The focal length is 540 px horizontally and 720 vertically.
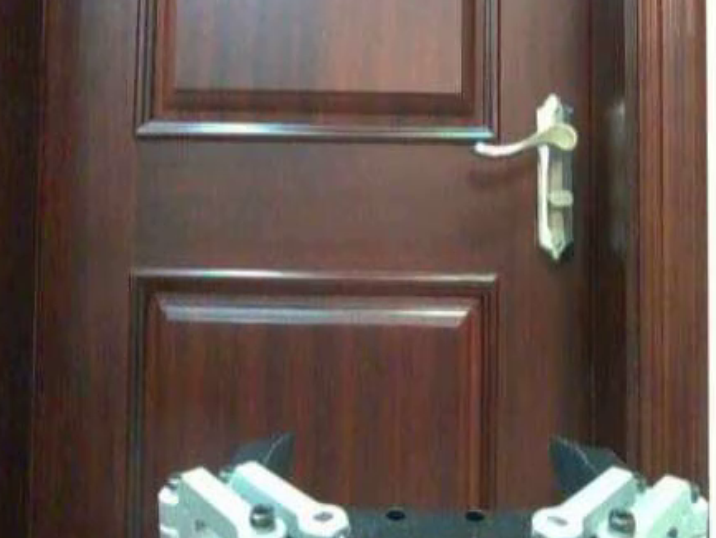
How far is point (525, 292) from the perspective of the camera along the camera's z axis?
0.643m

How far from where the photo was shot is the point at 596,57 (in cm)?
63.2

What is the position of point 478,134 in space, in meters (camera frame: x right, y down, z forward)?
(0.151, -0.125, 0.656)

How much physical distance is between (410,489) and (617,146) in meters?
0.383

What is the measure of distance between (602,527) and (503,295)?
0.534 metres

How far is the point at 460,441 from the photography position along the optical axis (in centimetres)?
64.5

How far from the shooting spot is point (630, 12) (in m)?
0.555

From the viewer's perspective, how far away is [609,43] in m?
0.603

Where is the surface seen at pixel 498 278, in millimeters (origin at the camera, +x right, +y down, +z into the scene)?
(174, 9, 647)

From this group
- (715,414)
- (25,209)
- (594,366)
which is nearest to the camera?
(715,414)

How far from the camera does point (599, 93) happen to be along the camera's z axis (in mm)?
621

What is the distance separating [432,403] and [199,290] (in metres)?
0.303

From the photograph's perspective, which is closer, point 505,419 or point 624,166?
point 624,166

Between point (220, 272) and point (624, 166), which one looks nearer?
point (624, 166)

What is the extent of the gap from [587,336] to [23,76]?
2.330ft

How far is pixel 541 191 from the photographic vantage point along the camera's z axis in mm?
636

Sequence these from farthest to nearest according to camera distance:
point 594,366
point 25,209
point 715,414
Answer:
point 25,209, point 594,366, point 715,414

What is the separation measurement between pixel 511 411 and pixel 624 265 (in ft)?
0.606

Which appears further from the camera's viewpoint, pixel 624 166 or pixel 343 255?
pixel 343 255

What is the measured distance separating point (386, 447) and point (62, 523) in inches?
15.62

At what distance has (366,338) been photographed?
657mm

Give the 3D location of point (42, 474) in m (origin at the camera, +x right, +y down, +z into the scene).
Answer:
(-0.378, 0.185, 0.674)

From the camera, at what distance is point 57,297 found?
2.235 ft
